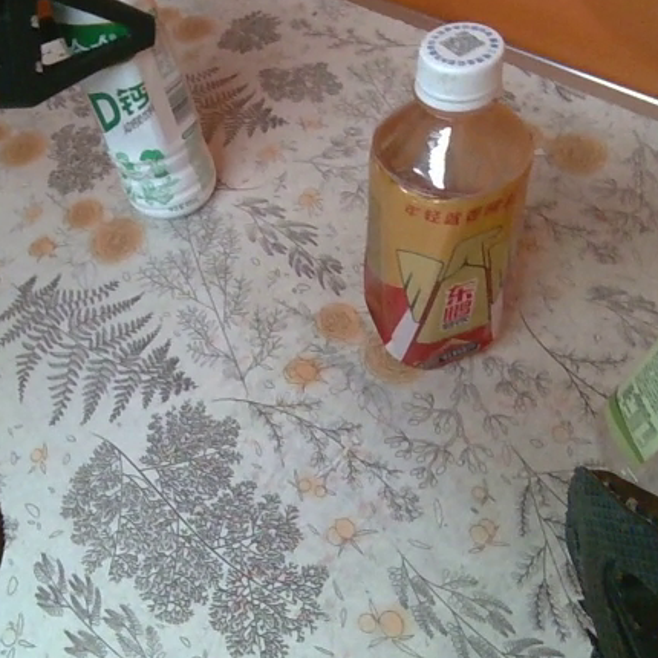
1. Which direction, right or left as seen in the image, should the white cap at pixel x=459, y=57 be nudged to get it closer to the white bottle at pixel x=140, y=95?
Left.
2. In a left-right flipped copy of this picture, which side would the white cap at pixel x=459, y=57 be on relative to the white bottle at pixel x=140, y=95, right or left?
Left.
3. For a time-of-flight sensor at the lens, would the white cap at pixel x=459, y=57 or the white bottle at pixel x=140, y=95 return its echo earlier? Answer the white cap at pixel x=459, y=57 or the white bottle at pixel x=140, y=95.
The white cap.
